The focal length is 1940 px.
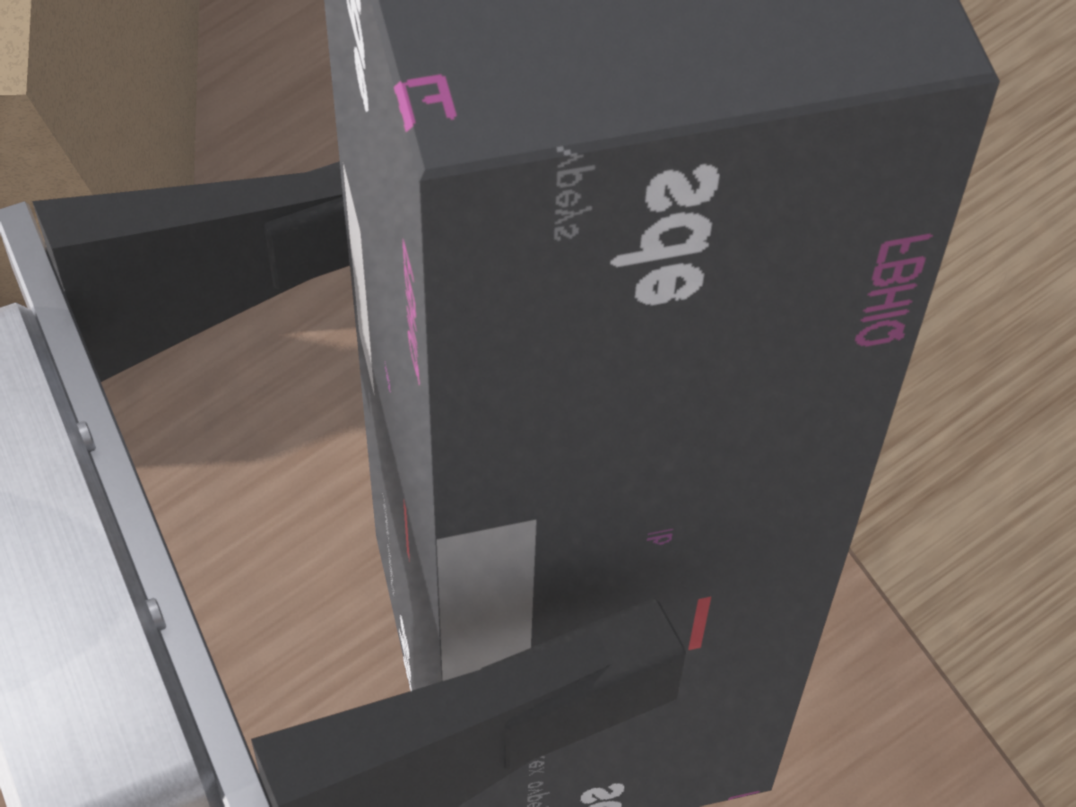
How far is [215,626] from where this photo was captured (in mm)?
690

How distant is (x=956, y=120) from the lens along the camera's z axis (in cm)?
22.4

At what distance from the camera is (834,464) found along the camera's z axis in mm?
286

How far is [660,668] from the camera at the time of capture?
28.6 cm

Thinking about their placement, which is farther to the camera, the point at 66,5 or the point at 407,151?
the point at 66,5

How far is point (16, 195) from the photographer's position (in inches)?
22.63

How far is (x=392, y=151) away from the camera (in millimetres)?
232

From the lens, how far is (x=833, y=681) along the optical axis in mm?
681

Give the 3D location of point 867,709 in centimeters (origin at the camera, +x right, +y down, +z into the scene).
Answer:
(11.5, 10.7, 67.8)

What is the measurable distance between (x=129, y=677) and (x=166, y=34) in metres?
0.450

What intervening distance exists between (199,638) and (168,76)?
1.439 ft

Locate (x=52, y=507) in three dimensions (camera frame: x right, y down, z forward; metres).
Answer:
(-0.073, 0.016, 0.293)

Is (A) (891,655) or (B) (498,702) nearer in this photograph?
(B) (498,702)

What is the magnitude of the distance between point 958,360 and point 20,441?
1.430m

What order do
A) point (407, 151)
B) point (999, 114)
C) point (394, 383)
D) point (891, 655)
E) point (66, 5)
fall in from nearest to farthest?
point (407, 151) → point (394, 383) → point (66, 5) → point (891, 655) → point (999, 114)

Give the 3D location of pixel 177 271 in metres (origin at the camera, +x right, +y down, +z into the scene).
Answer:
(-0.061, -0.022, 0.328)

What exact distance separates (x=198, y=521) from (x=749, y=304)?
48.2 centimetres

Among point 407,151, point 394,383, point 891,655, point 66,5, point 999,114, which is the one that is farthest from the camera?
point 999,114

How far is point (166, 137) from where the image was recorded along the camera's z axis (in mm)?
685

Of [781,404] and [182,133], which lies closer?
[781,404]

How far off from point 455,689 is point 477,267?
0.077m

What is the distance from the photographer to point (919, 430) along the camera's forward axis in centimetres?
164.5

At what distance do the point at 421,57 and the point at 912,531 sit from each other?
1449mm
